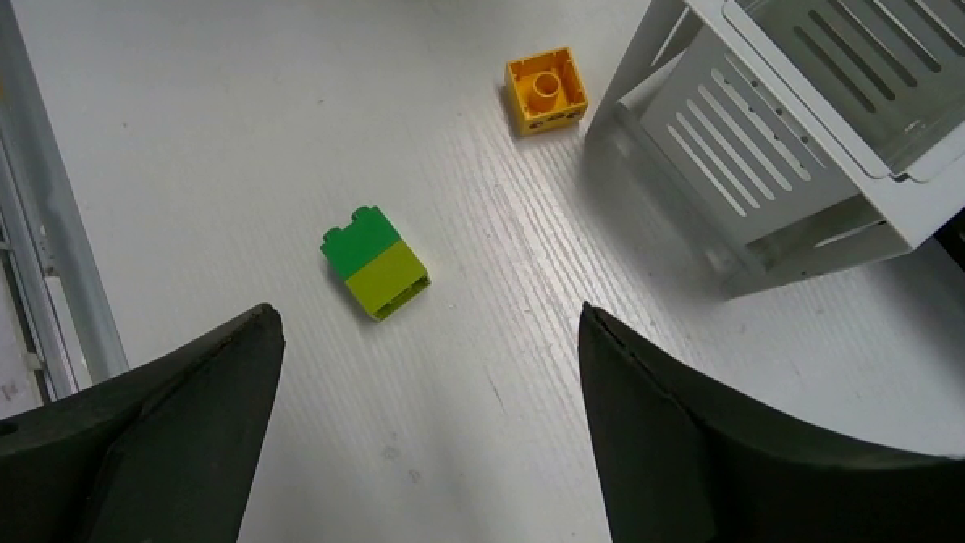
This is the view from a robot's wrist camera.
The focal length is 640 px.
Which direction, left or right in the image, do you nudge the yellow lego at <543, 83> to move it nearer the green-and-lime brick at <367, 252>?
(A) left
(B) right
=> (A)
Seen from behind a backlit sign showing this photo, does the yellow lego at <543, 83> appear to the left or right of the green-and-lime brick at <367, 252>?
(A) left
(B) right
=> (A)
